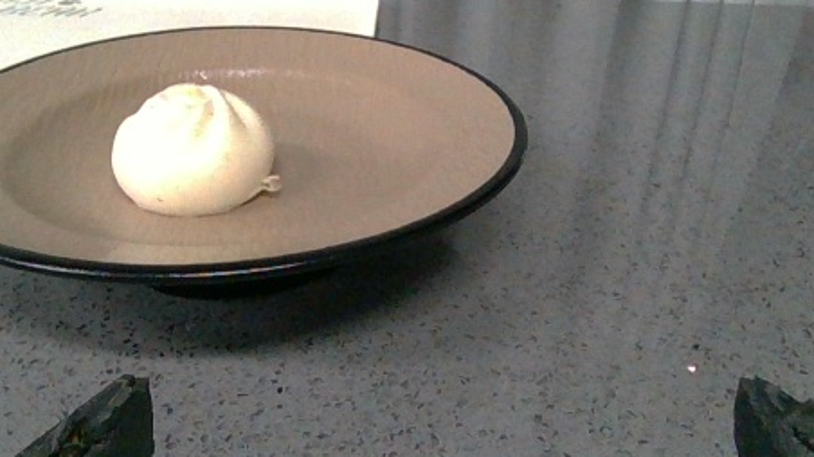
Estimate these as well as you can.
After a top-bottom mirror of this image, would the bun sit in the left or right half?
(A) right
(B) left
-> B
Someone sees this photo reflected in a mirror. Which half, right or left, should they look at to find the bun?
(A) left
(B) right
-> B
